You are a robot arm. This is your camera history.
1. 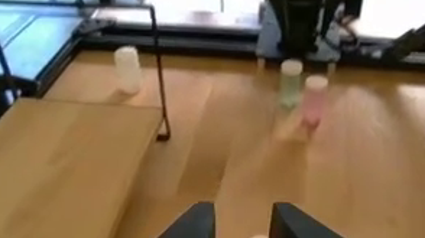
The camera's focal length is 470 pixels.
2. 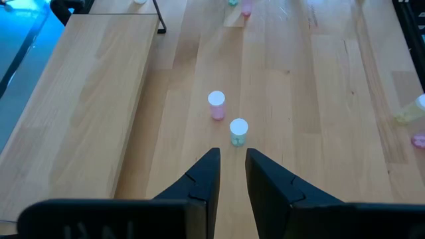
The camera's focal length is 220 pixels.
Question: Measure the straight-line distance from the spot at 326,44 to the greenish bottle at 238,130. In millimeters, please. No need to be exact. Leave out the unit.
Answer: 292

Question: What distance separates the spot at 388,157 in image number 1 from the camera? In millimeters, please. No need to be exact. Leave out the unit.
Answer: 567

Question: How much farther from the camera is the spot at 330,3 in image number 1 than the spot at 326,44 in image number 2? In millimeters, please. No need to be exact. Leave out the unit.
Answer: 113

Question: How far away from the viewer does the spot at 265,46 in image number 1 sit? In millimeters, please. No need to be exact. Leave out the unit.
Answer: 745

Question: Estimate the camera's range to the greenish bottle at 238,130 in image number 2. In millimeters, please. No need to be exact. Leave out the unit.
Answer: 315

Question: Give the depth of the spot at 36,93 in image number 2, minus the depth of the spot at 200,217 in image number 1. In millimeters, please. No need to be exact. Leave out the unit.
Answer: 285

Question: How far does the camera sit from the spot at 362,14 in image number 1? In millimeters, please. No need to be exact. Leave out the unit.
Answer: 864

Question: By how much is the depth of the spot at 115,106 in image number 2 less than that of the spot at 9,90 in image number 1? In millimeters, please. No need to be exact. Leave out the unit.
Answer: 311

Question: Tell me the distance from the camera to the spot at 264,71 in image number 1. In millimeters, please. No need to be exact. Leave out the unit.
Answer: 738

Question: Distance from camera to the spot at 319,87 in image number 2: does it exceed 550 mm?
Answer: no

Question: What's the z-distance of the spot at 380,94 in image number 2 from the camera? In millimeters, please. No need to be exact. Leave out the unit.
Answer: 390

